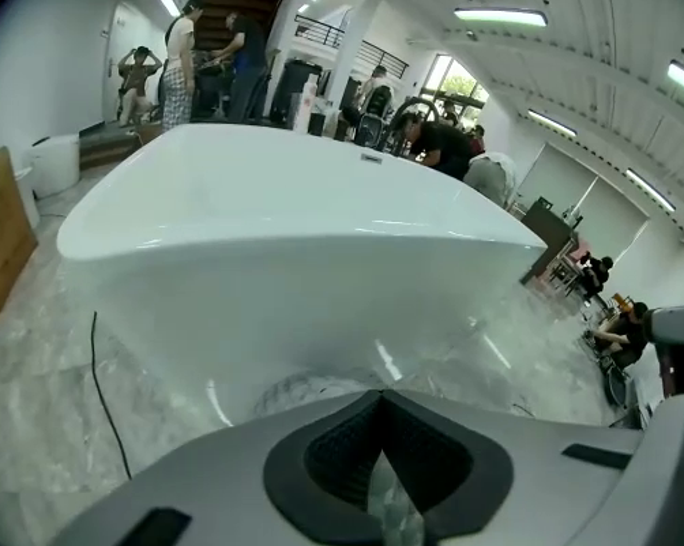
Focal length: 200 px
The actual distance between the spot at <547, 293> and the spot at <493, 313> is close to 1467 mm.
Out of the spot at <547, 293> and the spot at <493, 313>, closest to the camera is the spot at <493, 313>.
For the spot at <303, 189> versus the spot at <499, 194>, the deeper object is the spot at <499, 194>.
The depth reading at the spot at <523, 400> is 648 mm.
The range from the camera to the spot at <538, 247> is 637 mm.
